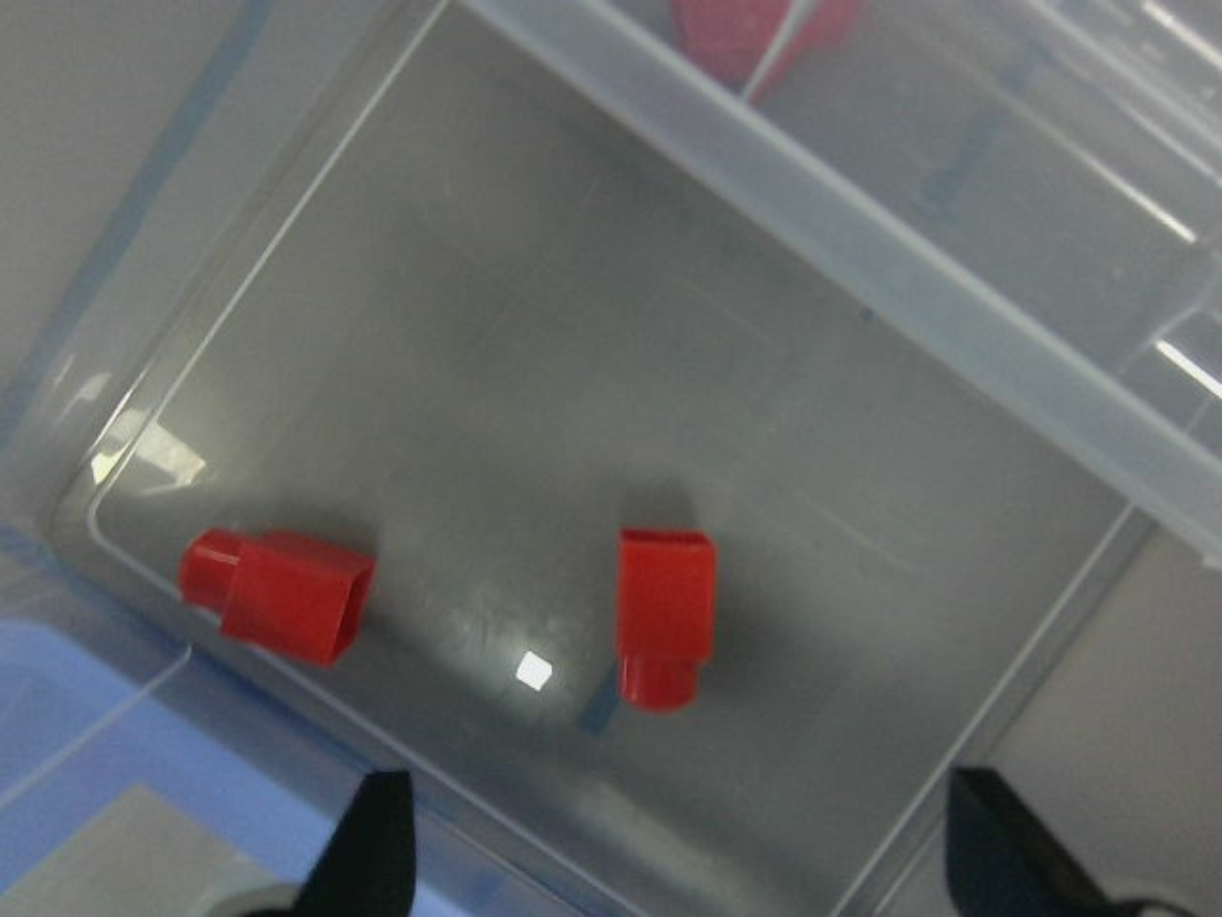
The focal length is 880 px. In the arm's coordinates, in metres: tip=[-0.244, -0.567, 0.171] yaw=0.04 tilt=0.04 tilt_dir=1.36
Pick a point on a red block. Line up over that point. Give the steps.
Red block: pixel (669, 568)
Going straight down, the gripper lands at: (651, 611)
Gap right in the picture: about 0.007 m
Gap up in the picture: about 0.014 m
Picture right, in the arm's axes = (cos(yaw), sin(yaw)) = (cos(0.04), sin(0.04)) = (0.999, 0.040)
Picture up, in the arm's axes = (-sin(yaw), cos(yaw)) = (-0.040, 0.999)
Move = gap right * picture right + gap up * picture up = 0.007 * (0.999, 0.040) + 0.014 * (-0.040, 0.999) = (0.006, 0.014) m
Goal = tip + move = (-0.244, -0.567) + (0.006, 0.014) = (-0.238, -0.553) m
Distance to move = sqrt(0.006^2 + 0.014^2) = 0.015 m
Already lined up (within 0.02 m)? 0.015 < 0.02, so yes
